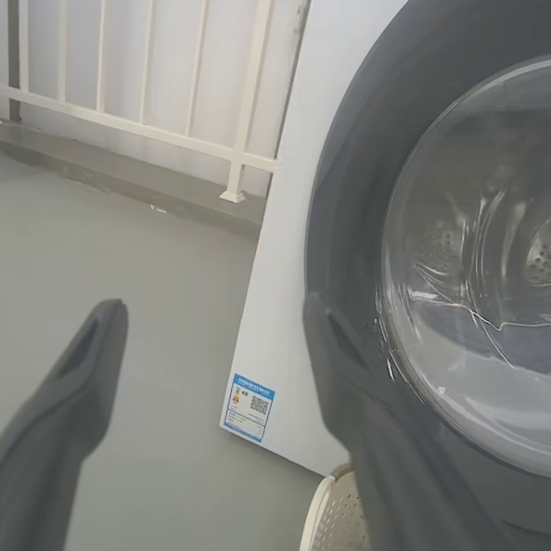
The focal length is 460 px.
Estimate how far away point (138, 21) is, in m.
1.567
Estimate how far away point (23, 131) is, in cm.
199.7
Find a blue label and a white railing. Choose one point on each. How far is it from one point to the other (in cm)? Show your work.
Blue label: pixel (249, 405), depth ≈ 69.5 cm
White railing: pixel (148, 43), depth ≈ 156.2 cm
Offset across the image ≈ 102.1 cm
Depth offset = 156.2 − 69.5 = 86.7 cm
Total distance = √(offset across the image² + depth offset²) = √(102.1² + 86.7²) = 133.9 cm
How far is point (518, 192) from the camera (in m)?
0.484
